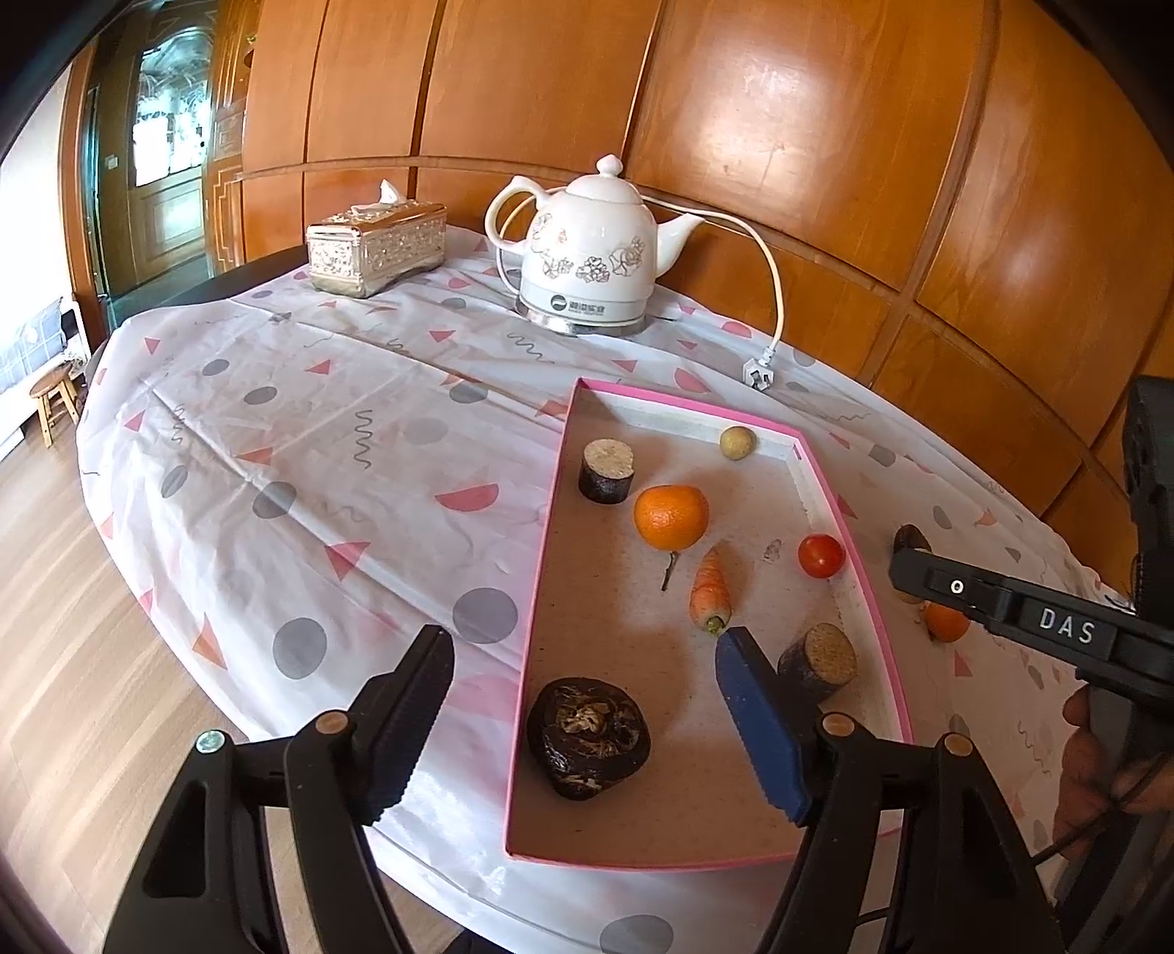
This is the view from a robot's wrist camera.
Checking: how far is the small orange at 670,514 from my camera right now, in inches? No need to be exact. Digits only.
9
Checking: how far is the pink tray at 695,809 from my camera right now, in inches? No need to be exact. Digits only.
6
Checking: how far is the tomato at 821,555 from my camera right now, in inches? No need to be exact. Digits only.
10
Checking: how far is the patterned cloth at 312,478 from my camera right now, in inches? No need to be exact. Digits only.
10
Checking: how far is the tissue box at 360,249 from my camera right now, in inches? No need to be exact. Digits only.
16
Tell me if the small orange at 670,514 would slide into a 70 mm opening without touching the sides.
Yes
